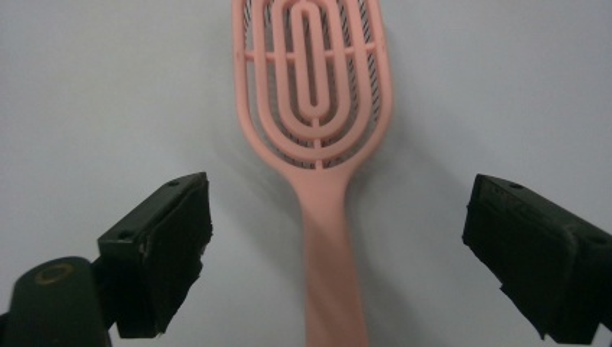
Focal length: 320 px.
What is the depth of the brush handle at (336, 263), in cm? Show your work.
Actual size ≈ 2.1 cm
Opposite edges: (306, 265), (354, 263)
Size in pixels = √((354 − 306)² + (265 − 263)²) = 48 px
Depth = focal length × actual size / size in pixels = 320 × 2.1 / 48 = 14.0 cm
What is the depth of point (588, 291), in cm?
6.1
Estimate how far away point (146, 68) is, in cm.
17.9
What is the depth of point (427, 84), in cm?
18.3
